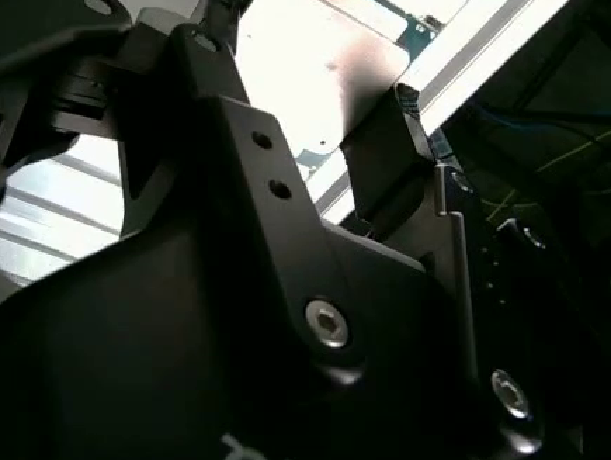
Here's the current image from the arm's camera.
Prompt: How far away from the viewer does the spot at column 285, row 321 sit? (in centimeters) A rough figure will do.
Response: 7

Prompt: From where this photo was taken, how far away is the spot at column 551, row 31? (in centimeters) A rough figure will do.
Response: 112

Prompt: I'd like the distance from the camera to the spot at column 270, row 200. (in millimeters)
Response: 81

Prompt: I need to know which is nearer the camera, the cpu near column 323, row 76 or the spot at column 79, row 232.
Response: cpu near column 323, row 76

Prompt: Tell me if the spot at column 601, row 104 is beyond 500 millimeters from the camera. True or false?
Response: true

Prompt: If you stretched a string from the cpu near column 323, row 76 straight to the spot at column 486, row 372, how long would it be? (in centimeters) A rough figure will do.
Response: 9

